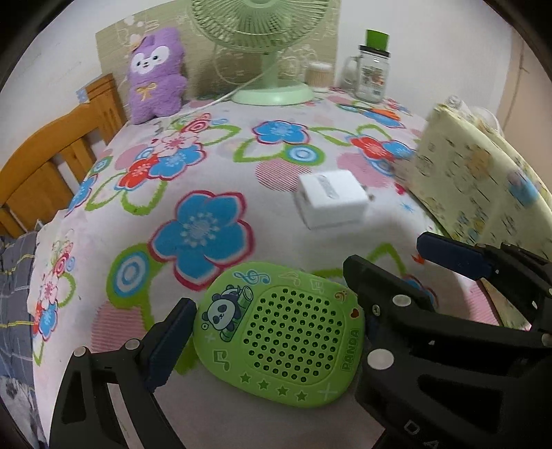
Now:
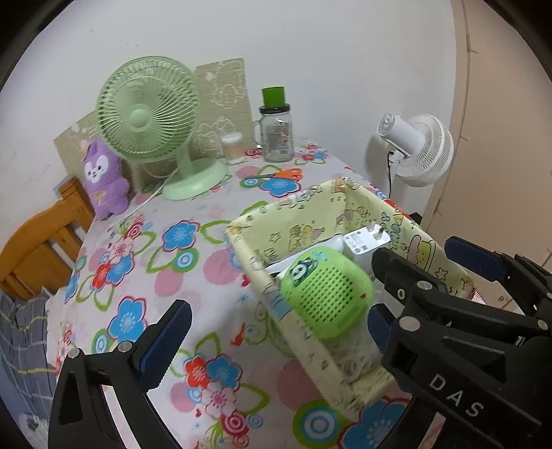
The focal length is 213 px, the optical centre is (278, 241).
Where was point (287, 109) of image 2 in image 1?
[387, 55]
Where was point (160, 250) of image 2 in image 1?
[254, 142]
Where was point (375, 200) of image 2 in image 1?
[509, 145]
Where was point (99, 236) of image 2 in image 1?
[134, 134]
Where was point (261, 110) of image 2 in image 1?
[362, 46]
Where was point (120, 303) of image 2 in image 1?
[181, 200]
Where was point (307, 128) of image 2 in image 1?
hidden
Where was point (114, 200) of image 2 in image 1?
[166, 96]
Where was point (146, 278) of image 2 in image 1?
[236, 167]
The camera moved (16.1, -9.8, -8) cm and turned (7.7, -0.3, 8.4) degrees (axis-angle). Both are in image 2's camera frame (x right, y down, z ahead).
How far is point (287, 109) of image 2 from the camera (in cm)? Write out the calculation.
In image 1: (387, 55)
Lens distortion: too large to triangulate
Depth ≈ 41.0 cm
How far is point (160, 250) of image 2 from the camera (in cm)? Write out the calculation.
In image 1: (254, 142)
Lens distortion: too large to triangulate
Depth ≈ 32.8 cm
